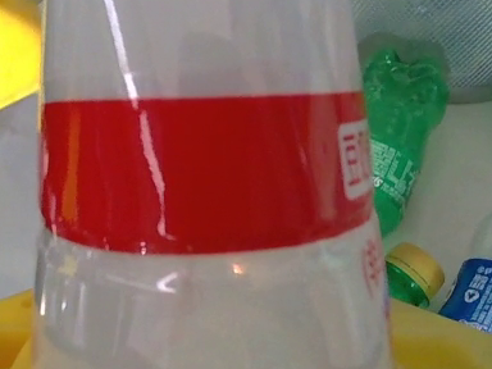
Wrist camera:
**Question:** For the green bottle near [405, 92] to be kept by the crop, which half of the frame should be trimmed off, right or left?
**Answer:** left

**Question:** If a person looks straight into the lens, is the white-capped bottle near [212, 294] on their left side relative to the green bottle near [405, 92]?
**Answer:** no

